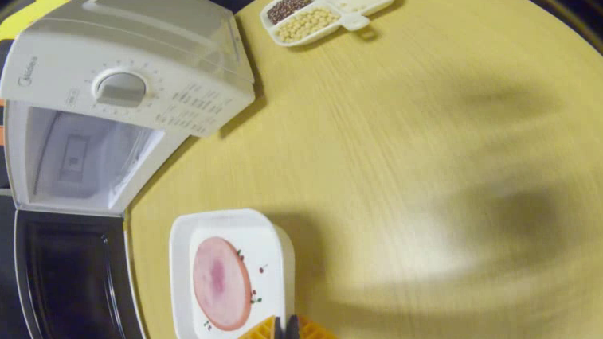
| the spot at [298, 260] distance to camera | 7.2 inches. |
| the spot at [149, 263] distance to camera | 13.4 inches. |
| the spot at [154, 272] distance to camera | 12.8 inches. |
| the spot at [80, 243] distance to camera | 14.9 inches. |
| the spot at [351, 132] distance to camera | 7.3 inches. |
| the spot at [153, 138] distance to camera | 11.9 inches. |
